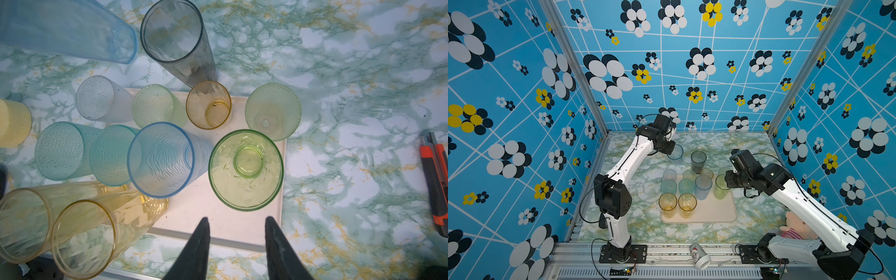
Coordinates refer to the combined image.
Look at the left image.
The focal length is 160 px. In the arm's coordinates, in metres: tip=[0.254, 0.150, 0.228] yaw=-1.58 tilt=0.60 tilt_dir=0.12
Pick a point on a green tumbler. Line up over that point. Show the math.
Green tumbler: at (246, 170)
Going straight down, the gripper lands at: (244, 178)
Gap right in the image ≈ 0.005 m
Gap up in the image ≈ 0.015 m
Image right, in the arm's axes = (cos(yaw), sin(yaw)) = (cos(-1.58), sin(-1.58)) = (-0.009, -1.000)
Image up, in the arm's axes = (-sin(yaw), cos(yaw)) = (1.000, -0.009)
Move = gap right × image right + gap up × image up = 0.005 × (-0.009, -1.000) + 0.015 × (1.000, -0.009) = (0.015, -0.005) m
Target = tip + move = (0.254, 0.150) + (0.015, -0.005) = (0.269, 0.145) m
Distance to move = √(0.015² + (-0.005)²) = 0.016 m
Lined up already (within 0.02 m)? 0.016 < 0.02, so yes
